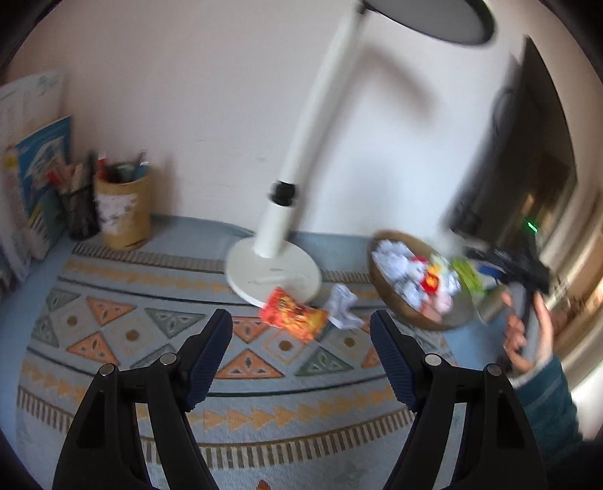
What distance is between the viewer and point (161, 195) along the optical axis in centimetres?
34.6

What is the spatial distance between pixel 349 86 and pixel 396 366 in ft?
1.23

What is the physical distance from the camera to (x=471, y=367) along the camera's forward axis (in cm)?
32.7

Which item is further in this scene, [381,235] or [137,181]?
[381,235]

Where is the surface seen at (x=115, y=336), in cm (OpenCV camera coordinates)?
(-21.8, 10.1, 19.8)

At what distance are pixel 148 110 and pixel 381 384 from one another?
52.8 cm

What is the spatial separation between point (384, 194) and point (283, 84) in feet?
0.95

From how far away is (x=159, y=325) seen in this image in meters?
0.24

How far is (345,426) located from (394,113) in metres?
0.47

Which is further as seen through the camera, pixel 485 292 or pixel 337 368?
pixel 485 292

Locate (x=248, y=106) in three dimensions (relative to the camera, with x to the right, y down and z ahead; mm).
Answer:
(-73, -214, 289)

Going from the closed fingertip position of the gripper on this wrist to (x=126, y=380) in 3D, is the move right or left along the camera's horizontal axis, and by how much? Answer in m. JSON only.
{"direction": "left", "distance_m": 0.061}

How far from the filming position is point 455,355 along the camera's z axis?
1.130 feet

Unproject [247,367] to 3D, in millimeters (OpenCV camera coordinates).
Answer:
(-59, 133, 240)

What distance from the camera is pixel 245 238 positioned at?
0.41 m

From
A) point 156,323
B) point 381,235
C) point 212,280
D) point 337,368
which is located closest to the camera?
point 156,323

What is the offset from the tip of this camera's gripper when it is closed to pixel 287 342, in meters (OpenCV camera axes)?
(-0.014, 0.082, 0.153)

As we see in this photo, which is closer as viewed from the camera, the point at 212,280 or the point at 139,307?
the point at 139,307

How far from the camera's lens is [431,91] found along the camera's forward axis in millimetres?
299

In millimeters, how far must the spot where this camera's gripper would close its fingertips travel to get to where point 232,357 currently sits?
162

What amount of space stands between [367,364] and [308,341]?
0.09 meters

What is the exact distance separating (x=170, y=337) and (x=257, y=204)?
26.2 cm

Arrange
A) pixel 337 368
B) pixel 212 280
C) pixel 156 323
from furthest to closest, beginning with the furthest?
pixel 212 280
pixel 337 368
pixel 156 323

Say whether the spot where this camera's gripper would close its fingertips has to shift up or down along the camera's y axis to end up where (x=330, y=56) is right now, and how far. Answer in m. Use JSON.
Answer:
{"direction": "up", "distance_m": 0.267}

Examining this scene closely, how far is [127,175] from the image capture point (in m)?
0.26

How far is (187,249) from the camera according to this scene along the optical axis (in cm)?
34.9

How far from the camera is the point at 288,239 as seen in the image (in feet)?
1.46
